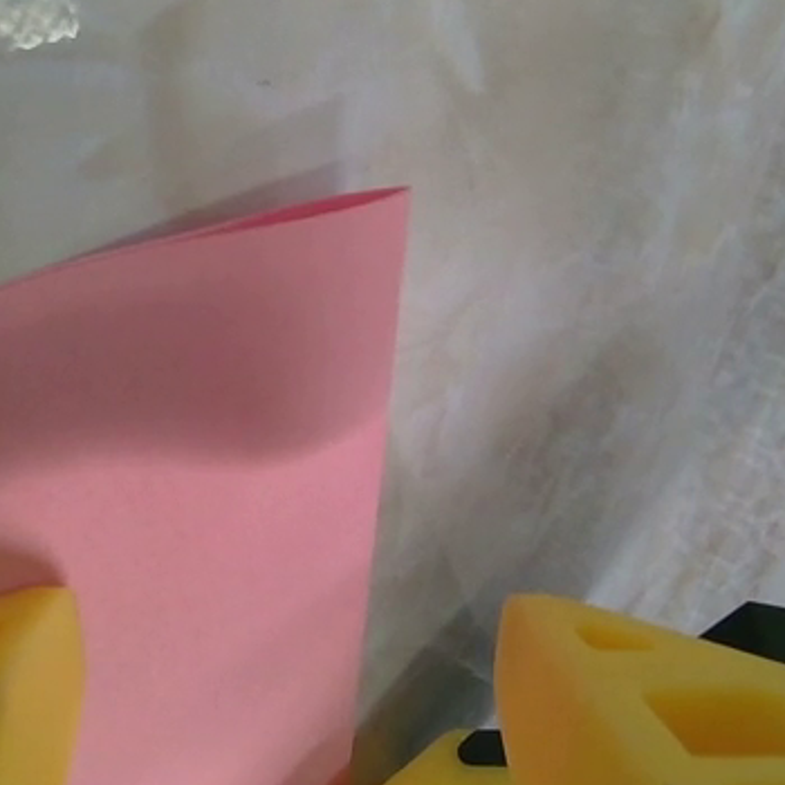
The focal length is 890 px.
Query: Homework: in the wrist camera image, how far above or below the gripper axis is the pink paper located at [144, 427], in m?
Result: 0.020 up
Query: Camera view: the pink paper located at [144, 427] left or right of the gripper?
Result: left
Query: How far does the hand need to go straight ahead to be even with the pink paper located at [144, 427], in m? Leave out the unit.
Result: 0.008
